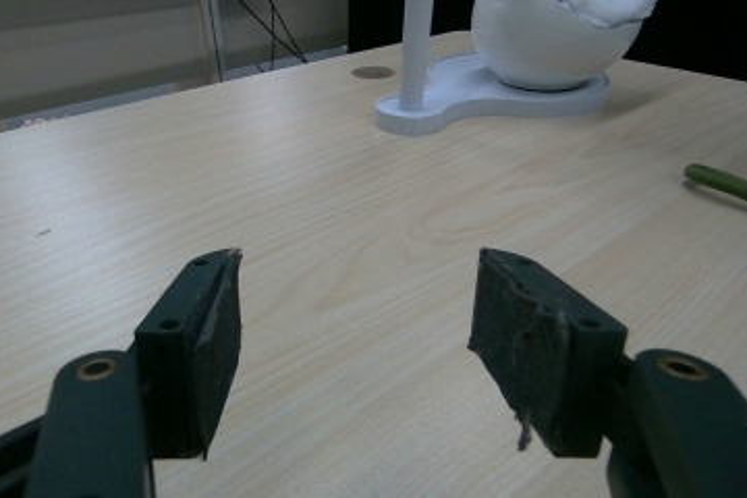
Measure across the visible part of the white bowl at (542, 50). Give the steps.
Real size ≈ 12.1 cm
Edge pixels: (476, 45), (629, 45)
Size in pixels = 629 - 476 = 153 px
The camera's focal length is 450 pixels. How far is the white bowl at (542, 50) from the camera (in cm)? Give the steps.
Distance from the camera = focal length * real size / size in pixels = 450 * 12.1 / 153 = 35.6 cm
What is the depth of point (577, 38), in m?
0.344
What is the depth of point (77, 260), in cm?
24.4
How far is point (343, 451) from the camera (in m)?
0.151
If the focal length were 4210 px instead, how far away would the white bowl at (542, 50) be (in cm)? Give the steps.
Distance from the camera = focal length * real size / size in pixels = 4210 * 12.1 / 153 = 332.9 cm
